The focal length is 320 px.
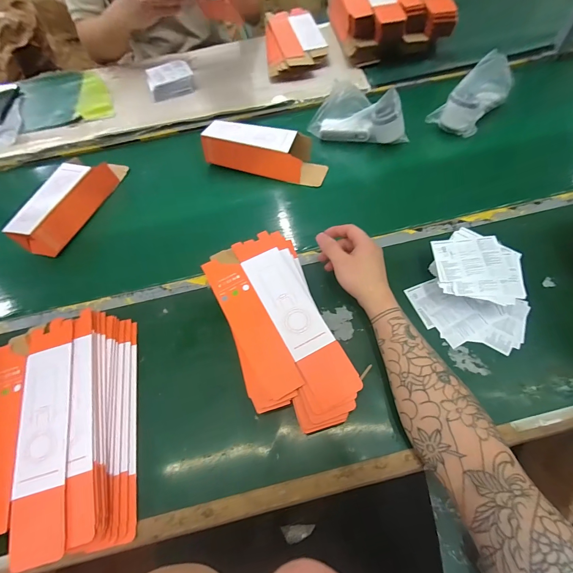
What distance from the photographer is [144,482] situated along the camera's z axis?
0.385 m

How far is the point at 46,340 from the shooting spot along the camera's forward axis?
45.1 centimetres

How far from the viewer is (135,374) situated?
1.505 ft

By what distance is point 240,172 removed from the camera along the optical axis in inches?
26.58

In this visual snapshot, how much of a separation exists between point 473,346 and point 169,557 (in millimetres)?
537

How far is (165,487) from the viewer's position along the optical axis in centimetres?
37.7

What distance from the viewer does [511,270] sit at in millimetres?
420

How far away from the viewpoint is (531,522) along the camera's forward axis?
231 millimetres

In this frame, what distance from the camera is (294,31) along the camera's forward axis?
2.779 feet

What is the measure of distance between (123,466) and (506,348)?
53.1 centimetres

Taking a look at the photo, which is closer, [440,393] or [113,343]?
[440,393]

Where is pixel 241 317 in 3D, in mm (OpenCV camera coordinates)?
(-60, 46, 443)

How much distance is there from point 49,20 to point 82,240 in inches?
51.45

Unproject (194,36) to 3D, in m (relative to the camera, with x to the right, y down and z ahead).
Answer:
(-0.269, -0.735, 1.022)

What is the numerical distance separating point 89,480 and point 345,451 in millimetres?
302

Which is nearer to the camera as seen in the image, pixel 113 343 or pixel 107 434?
pixel 107 434

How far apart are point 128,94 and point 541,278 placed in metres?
0.949

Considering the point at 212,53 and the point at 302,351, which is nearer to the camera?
the point at 302,351

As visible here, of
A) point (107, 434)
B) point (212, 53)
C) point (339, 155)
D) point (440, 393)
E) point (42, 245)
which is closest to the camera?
point (440, 393)

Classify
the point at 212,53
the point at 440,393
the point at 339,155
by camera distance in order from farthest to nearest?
the point at 212,53 → the point at 339,155 → the point at 440,393

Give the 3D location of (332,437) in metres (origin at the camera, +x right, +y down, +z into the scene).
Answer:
(0.060, 0.196, 0.387)

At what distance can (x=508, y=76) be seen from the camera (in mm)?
647

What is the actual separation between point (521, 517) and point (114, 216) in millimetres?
752
